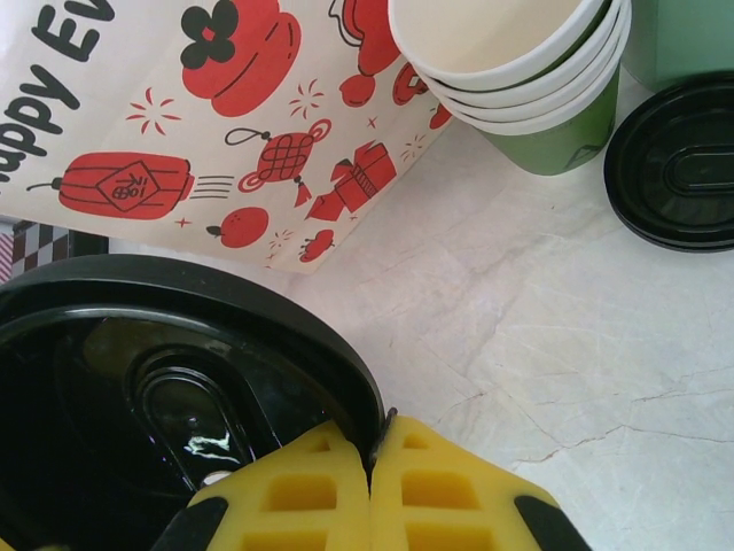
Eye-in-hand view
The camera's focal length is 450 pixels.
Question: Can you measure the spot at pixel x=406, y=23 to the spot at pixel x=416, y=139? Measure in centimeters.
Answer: 14.7

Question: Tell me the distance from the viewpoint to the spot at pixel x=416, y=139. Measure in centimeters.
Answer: 33.2

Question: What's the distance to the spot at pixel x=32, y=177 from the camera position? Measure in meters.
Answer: 0.191

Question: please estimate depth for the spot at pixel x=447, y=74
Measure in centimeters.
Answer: 17.1

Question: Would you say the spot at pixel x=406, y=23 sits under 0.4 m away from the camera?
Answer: yes

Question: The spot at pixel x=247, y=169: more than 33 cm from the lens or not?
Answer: no

